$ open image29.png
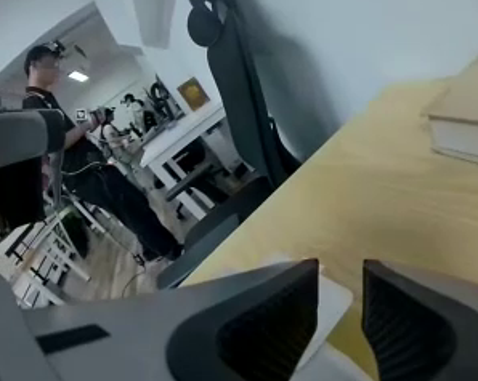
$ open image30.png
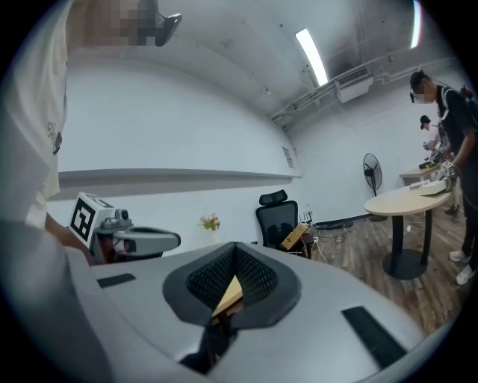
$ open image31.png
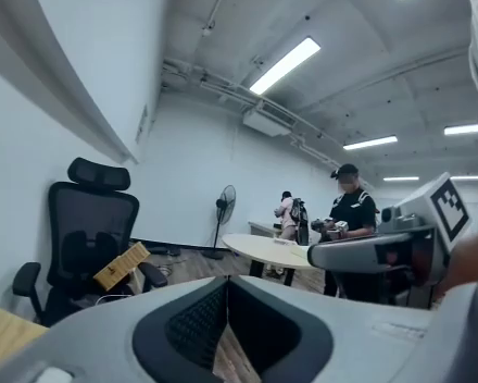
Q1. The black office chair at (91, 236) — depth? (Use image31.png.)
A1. Approx. 71.1 centimeters.

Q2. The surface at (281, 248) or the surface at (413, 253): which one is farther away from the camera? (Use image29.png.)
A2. The surface at (281, 248).

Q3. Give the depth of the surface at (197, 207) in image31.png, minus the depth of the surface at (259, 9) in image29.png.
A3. 266.4 centimeters.

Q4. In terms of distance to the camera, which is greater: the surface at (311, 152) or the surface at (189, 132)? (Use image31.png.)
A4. The surface at (311, 152).

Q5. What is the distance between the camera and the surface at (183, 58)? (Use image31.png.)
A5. Approx. 214.4 centimeters.

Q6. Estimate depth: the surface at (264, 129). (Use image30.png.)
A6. Approx. 218.3 centimeters.

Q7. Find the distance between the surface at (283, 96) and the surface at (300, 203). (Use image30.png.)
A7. Approx. 271.9 centimeters.

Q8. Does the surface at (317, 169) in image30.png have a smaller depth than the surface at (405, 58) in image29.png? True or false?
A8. False.

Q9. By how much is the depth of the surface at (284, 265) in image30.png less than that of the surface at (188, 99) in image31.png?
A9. 308.0 centimeters.

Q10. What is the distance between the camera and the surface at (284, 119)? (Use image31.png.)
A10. Approx. 327.5 centimeters.

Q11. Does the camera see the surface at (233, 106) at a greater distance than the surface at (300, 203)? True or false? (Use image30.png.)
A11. False.

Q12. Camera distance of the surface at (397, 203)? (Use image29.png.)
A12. Approx. 18.6 centimeters.

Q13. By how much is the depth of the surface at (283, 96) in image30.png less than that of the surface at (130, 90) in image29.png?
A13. 197.6 centimeters.

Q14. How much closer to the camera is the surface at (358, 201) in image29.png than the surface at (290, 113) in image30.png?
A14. 231.1 centimeters.

